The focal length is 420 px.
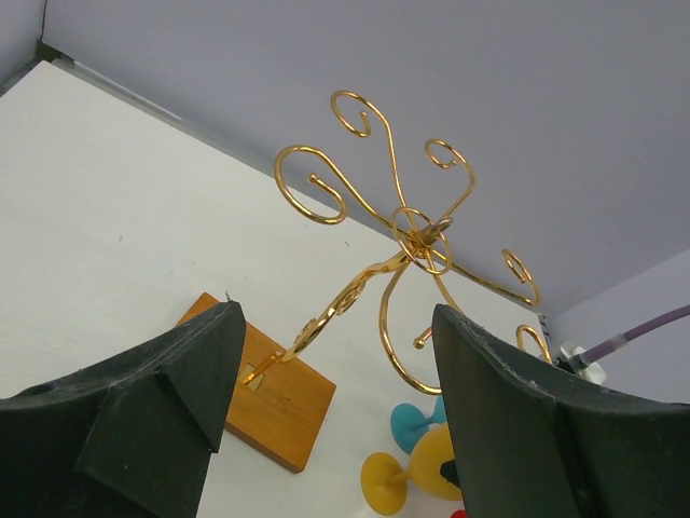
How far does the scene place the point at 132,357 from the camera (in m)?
0.092

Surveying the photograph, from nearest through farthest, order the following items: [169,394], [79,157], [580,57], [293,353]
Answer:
[169,394]
[293,353]
[79,157]
[580,57]

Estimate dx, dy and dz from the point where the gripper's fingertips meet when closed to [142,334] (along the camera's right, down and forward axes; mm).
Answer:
(-229, 64, 325)

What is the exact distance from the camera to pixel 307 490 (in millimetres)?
485

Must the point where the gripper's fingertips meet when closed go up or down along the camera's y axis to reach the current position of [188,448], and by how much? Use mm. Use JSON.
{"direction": "down", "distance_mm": 28}

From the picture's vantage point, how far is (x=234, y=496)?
1.437ft

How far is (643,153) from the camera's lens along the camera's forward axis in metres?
0.712

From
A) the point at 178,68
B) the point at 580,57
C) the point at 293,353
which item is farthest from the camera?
the point at 178,68

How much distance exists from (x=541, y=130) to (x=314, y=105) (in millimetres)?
373

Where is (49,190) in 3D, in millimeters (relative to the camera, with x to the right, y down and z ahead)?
(-361, -87, 501)

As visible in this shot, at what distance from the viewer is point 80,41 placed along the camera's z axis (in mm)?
616

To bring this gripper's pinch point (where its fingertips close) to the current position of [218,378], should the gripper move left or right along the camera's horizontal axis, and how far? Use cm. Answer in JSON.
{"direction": "left", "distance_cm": 3.3}

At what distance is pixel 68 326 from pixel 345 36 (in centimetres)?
50.6

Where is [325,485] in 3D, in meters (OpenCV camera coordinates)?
(-0.029, 0.265, 0.501)

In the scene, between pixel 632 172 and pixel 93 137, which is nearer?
pixel 93 137

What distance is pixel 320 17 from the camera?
57.4cm

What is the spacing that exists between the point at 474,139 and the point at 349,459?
0.533 metres

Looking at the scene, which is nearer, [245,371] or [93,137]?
[245,371]

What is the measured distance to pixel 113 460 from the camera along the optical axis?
69 millimetres

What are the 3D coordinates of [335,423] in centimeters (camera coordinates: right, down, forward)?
(-1.8, 21.0, 55.3)

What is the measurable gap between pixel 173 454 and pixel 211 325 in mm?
35

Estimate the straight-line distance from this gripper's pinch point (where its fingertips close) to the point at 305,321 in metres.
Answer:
0.477

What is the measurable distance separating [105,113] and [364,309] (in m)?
0.491

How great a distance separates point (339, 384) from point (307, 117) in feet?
1.399

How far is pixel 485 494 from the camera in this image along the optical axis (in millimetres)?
89

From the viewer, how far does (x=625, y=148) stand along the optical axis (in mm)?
706
